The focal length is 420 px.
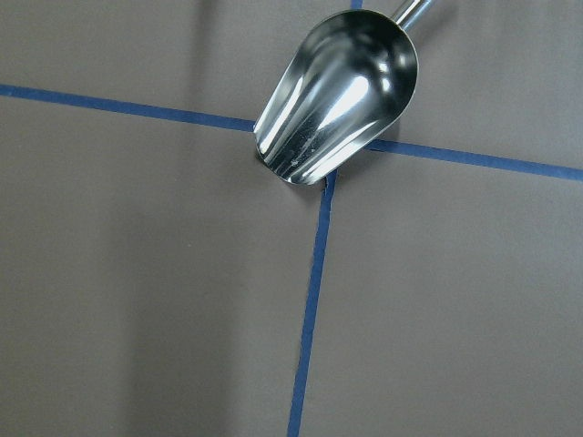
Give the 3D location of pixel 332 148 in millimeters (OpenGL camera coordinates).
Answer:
(33, 57, -350)

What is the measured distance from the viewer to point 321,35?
1.107ft

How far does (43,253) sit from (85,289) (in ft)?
0.15

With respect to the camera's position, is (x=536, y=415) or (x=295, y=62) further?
(x=536, y=415)

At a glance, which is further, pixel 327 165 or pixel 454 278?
pixel 454 278

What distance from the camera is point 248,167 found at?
0.37 m

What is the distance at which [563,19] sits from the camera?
375mm

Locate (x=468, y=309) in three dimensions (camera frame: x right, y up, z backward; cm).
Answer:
(15.4, -8.1, -37.0)

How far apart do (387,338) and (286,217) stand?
13.8cm

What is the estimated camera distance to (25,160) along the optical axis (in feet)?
1.19

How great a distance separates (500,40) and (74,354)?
0.46 m

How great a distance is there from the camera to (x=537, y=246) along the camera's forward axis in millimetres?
372

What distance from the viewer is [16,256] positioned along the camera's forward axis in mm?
362

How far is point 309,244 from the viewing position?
0.37 meters

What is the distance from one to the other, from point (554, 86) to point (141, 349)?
1.412ft

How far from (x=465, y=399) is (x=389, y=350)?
0.08 meters

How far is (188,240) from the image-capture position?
1.200 ft

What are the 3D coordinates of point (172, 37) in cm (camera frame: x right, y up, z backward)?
(-10.5, 15.7, -36.8)

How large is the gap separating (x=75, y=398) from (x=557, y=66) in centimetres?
51.3

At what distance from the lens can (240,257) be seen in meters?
0.37

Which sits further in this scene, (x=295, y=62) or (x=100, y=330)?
(x=100, y=330)
